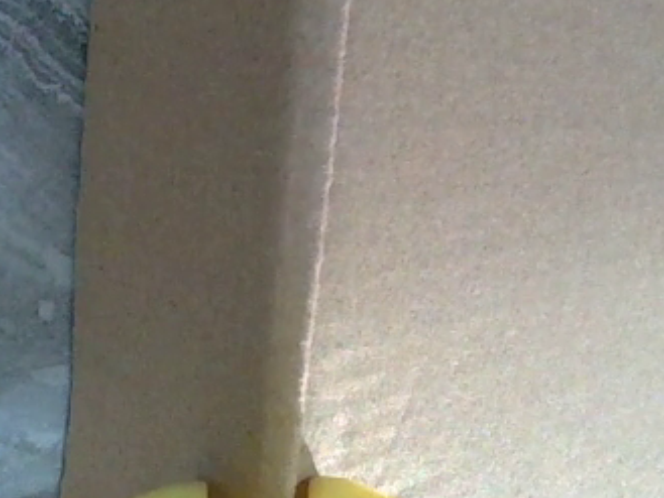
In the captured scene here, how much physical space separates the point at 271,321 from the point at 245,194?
13mm

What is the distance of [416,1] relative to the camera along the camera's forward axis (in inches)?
3.41

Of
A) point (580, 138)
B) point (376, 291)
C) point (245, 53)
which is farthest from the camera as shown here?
point (580, 138)

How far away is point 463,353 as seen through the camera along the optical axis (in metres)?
0.11

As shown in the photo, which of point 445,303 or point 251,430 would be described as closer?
point 251,430

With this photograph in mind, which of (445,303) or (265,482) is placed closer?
(265,482)

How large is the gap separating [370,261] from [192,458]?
3.0cm

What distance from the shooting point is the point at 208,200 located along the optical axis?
0.08 metres

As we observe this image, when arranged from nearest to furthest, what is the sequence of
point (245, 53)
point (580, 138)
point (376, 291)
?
point (245, 53) < point (376, 291) < point (580, 138)

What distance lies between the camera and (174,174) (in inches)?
3.35

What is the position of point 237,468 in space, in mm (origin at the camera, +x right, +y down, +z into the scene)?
(-10, 23, 84)

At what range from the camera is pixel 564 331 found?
12.6 centimetres

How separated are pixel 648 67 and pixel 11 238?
9.6cm

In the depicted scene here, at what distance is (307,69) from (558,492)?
0.329ft

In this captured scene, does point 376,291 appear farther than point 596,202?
No

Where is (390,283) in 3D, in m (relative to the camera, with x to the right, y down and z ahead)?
(0.007, 0.004, 0.095)

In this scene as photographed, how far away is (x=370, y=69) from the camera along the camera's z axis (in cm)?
8.5

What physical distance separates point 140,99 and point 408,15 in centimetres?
3.1

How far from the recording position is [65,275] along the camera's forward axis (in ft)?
0.35

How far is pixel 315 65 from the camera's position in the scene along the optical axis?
69mm

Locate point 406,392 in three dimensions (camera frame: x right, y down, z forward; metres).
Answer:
(0.009, 0.018, 0.103)

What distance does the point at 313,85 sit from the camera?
0.228 feet
